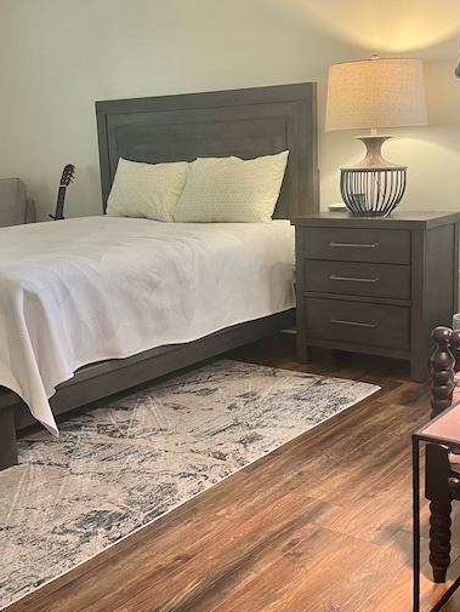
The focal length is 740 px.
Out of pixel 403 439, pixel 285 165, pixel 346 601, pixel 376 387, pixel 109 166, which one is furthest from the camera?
pixel 109 166

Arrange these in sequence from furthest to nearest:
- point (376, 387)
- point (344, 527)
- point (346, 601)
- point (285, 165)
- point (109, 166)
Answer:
point (109, 166)
point (285, 165)
point (376, 387)
point (344, 527)
point (346, 601)

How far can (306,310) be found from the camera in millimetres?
3684

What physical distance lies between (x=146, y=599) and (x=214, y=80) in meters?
3.40

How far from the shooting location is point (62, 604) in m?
1.83

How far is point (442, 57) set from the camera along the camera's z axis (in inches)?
142

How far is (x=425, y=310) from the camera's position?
330 centimetres

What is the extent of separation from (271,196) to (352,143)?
52 centimetres

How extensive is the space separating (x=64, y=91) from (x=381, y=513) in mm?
4175

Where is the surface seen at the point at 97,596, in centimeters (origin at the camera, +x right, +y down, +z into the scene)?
(-33, 73, 185)

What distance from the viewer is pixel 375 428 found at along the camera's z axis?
285 cm

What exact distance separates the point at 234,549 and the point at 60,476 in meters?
0.77

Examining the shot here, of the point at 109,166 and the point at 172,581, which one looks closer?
the point at 172,581

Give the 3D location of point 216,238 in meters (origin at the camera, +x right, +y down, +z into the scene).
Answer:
(-0.06, -0.32, 3.52)

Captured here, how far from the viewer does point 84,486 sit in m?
2.44

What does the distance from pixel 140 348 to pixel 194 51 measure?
2296 mm

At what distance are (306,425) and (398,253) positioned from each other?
94 centimetres

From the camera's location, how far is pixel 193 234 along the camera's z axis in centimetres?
354

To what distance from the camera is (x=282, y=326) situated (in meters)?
3.96

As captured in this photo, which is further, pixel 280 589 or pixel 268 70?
pixel 268 70

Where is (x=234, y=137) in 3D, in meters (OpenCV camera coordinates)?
(0.03, -1.00, 4.38)

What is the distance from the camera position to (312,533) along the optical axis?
6.90 ft

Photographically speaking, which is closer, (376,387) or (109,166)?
(376,387)
